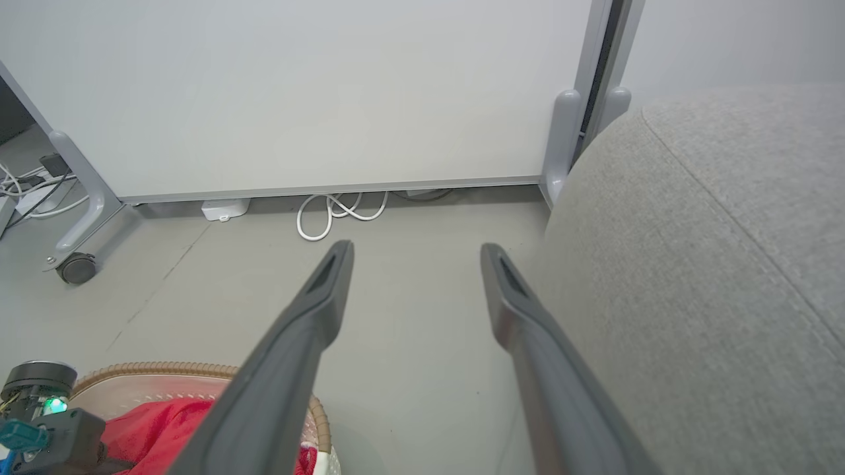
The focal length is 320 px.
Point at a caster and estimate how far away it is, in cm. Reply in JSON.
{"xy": [76, 268], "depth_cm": 60.7}
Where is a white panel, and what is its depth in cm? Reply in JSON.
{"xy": [297, 99], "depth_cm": 54.0}
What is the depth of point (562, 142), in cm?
57.2
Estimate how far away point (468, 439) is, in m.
0.39
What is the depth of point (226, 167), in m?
0.64
